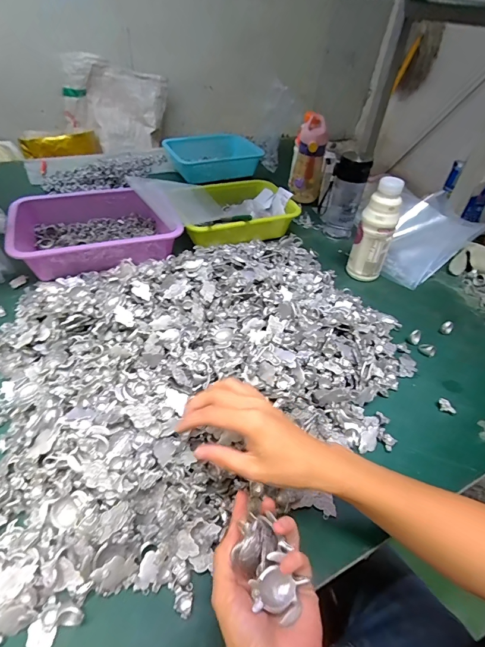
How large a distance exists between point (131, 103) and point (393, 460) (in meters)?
1.816

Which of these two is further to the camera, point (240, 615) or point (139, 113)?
point (139, 113)

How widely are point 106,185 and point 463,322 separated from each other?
87.8 cm

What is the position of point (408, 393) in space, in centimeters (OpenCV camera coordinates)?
(24.5, 10.4, 51.6)

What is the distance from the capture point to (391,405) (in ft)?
1.624

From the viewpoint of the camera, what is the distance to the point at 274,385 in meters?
0.419

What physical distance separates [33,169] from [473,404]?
1.167m

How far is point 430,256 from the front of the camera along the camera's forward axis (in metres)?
0.760

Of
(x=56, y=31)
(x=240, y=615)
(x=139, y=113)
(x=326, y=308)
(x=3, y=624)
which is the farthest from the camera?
(x=139, y=113)

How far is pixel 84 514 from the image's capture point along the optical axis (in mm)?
324

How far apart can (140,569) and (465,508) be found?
1.001 feet

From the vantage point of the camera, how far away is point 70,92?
154.2 cm

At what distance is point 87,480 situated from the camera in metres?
0.335

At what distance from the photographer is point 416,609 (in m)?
0.443

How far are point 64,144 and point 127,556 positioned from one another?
5.308ft

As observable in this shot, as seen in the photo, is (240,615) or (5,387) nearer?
(240,615)

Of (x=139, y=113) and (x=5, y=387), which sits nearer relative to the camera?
(x=5, y=387)

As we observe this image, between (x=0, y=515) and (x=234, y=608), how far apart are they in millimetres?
263

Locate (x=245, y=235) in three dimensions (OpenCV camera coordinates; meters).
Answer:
(0.006, -0.193, 0.764)

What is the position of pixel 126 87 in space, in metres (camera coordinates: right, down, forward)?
(-0.517, -1.057, 1.561)

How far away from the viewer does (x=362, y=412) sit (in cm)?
47.4

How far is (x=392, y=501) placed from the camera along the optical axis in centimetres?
29.8

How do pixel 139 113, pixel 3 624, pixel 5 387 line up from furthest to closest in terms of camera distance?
pixel 139 113
pixel 5 387
pixel 3 624
